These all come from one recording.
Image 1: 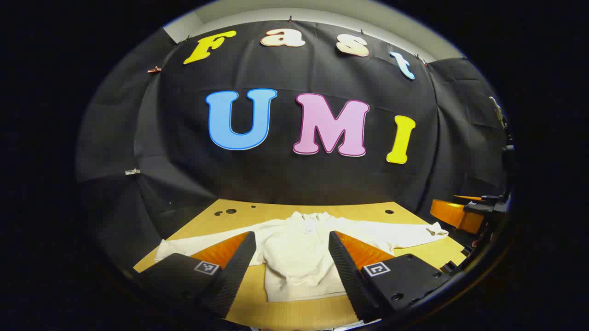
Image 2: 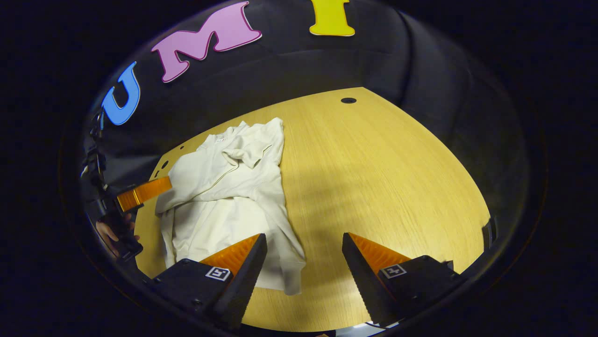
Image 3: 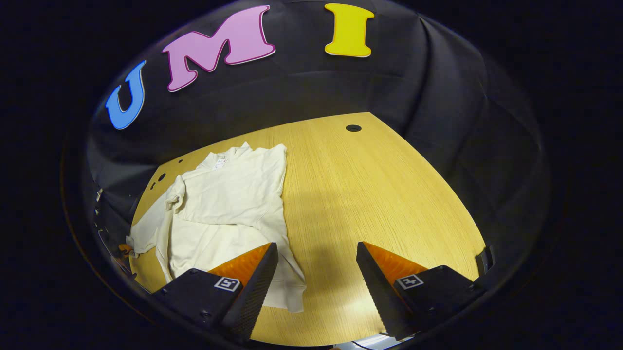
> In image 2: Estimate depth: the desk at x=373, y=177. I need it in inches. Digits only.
9.3
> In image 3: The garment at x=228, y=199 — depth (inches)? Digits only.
12.4
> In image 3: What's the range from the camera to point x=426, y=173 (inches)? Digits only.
12.3
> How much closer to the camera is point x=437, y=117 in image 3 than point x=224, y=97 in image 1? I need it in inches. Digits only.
4.6
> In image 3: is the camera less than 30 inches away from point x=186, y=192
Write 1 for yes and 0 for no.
1
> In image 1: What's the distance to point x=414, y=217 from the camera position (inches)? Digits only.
21.9
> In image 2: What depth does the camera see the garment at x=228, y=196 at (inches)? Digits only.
10.4
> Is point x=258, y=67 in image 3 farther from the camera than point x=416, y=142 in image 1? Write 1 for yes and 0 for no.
0
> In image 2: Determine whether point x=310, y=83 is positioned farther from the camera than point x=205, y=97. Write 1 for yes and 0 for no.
1
